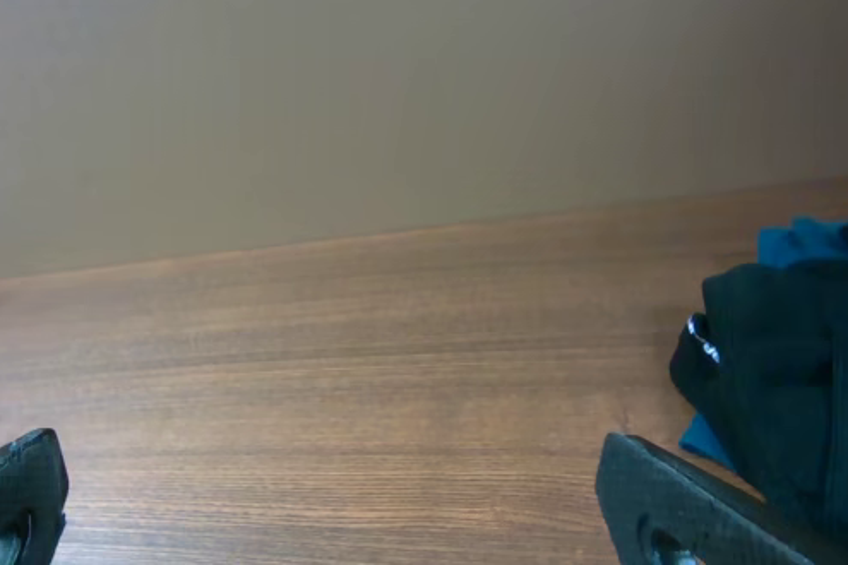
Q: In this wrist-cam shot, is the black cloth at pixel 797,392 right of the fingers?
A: Yes
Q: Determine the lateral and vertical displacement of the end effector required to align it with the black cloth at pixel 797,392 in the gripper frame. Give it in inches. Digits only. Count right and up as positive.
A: [9, -4]
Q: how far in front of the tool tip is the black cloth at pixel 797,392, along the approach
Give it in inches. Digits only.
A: 6
